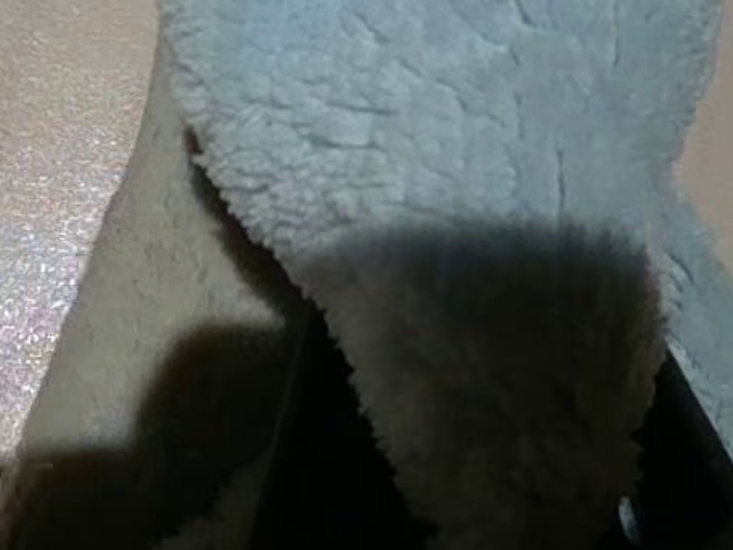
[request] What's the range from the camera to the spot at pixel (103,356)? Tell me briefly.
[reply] 11.6 cm from the camera.
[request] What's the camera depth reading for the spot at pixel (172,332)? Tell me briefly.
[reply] 11.6 cm, roughly.
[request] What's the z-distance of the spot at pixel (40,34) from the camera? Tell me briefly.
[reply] The camera is 12.4 cm from the spot at pixel (40,34).
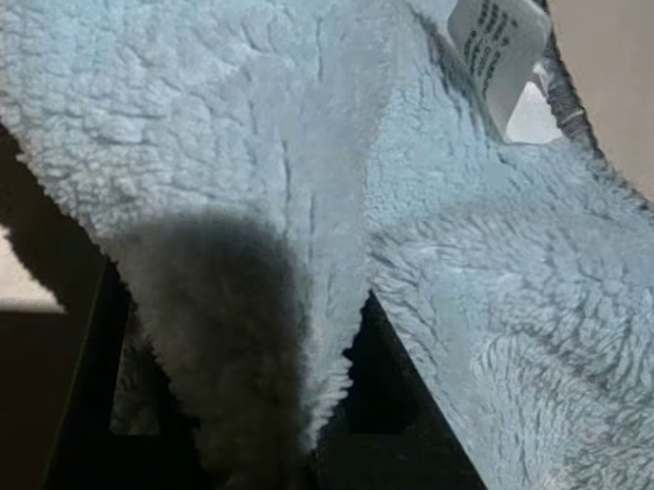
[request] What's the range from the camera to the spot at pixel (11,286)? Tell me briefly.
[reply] 12.0 cm from the camera.
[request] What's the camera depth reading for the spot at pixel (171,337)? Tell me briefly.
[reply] 8.4 cm, roughly.
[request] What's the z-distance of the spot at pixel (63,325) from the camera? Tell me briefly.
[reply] The camera is 12.3 cm from the spot at pixel (63,325).
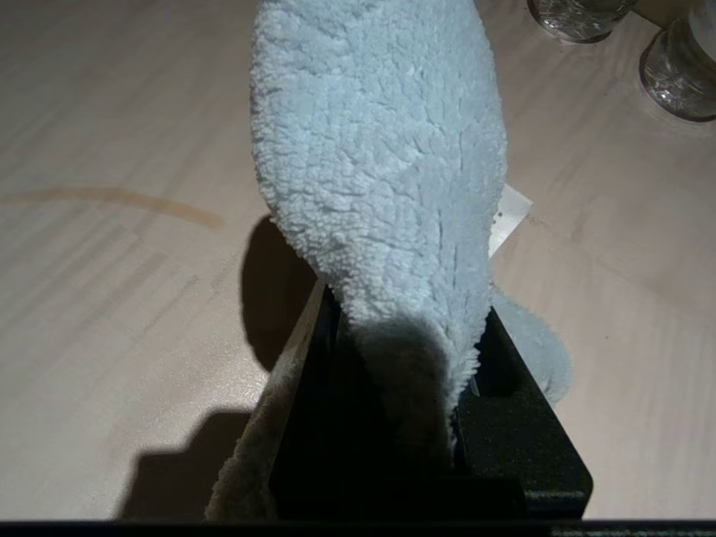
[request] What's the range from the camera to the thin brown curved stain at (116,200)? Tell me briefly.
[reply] 23.3 cm from the camera.
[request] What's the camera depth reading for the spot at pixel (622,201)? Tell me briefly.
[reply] 27.6 cm, roughly.
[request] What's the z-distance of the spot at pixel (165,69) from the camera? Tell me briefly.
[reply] The camera is 26.7 cm from the spot at pixel (165,69).
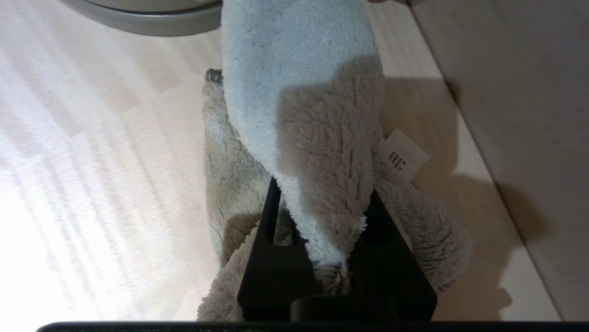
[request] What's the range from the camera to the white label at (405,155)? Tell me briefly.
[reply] 14.2 cm from the camera.
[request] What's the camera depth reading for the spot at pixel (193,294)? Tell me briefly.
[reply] 13.6 cm, roughly.
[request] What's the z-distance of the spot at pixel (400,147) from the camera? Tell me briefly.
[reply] The camera is 14.2 cm from the spot at pixel (400,147).
